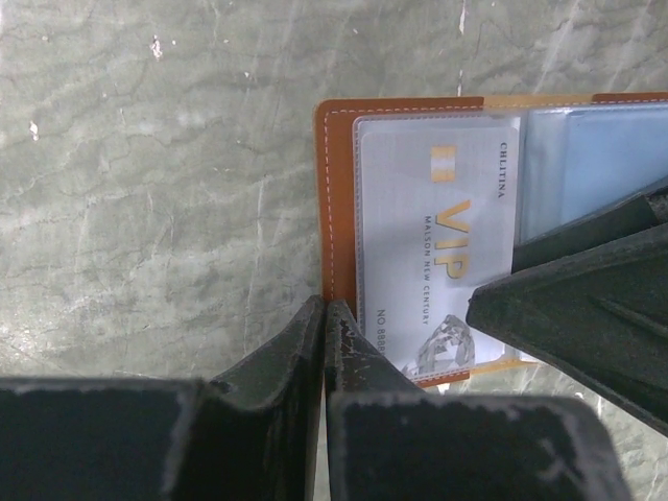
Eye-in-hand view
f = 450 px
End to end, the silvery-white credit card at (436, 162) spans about 0.089 m.
